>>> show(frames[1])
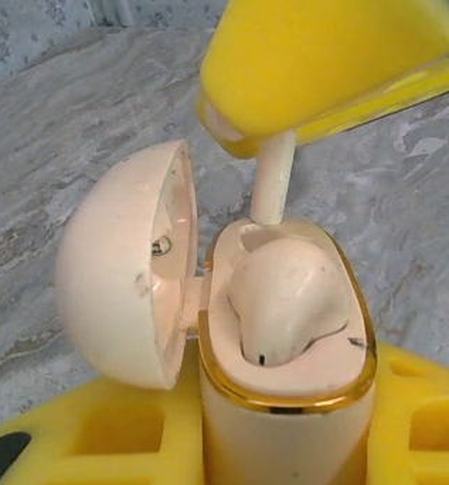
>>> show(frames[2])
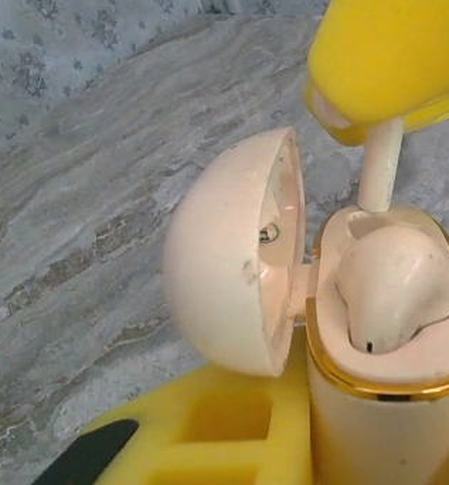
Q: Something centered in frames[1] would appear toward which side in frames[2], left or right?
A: right
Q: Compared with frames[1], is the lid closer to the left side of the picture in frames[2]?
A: no
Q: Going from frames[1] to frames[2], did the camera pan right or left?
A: left
